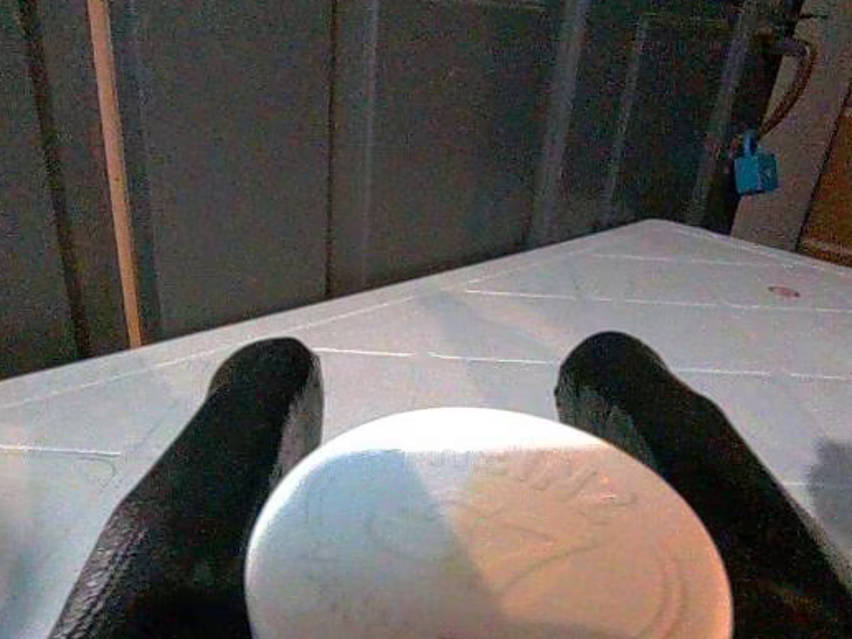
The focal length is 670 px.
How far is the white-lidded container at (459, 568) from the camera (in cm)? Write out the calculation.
Physical span ≈ 4.1 cm
Edge pixels: (245, 568), (724, 568)
Span in the image = 724 - 245 = 479 px
Distance from the camera = focal length × physical span / span in the image = 670 × 4.1 / 479 = 5.7 cm
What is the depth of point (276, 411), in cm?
7.8
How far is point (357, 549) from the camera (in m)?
0.057
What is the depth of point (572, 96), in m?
0.578
